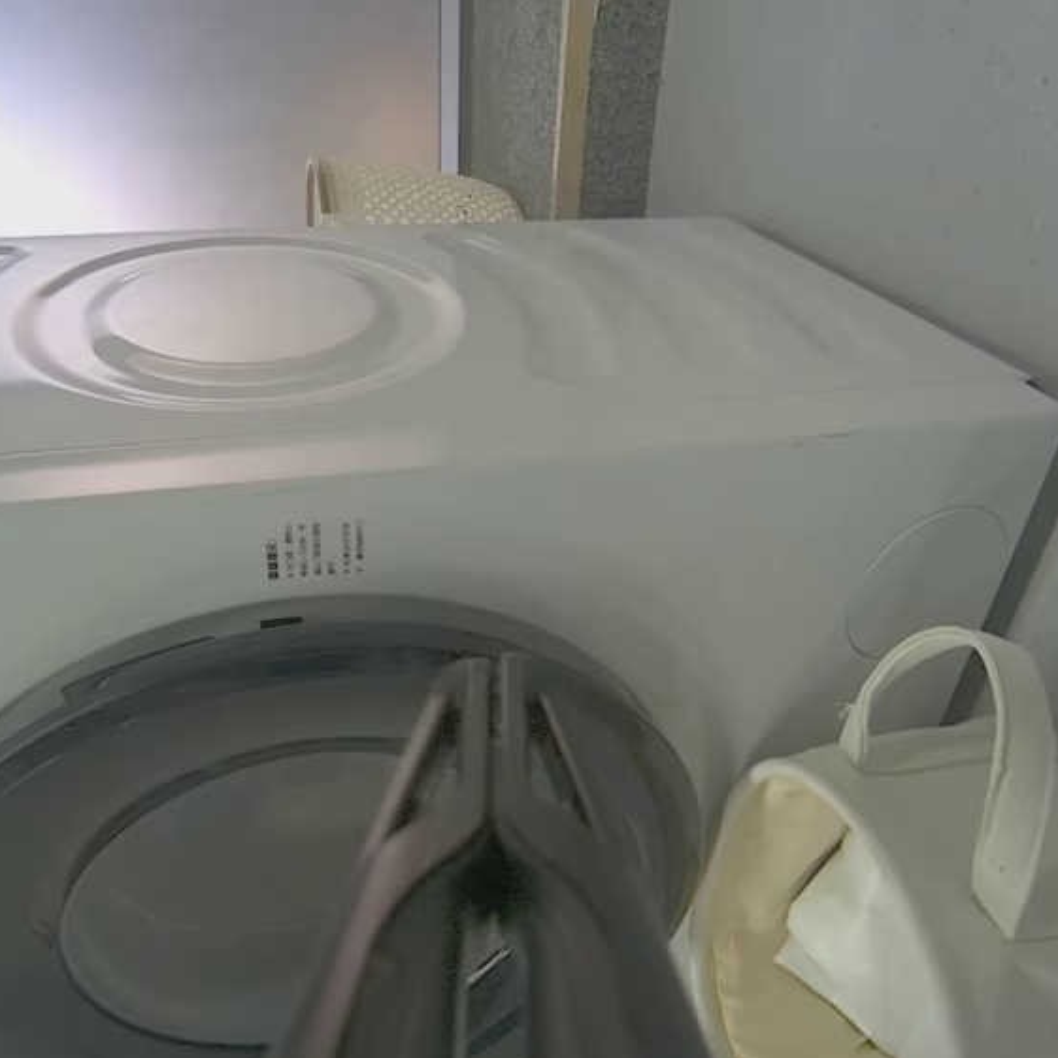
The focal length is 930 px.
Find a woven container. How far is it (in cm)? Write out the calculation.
Location: (400, 195)
Edge pixels: (306, 191), (506, 191)
Apparent size = 506 - 306 = 200 px
Actual size: about 20.1 cm
Depth = focal length * actual size / apparent size = 930 * 20.1 / 200 = 93.5 cm
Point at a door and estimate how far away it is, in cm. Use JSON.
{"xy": [12, 934], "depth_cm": 48.4}
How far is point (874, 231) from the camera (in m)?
0.63
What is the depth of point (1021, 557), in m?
0.55
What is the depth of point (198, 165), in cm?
106.0
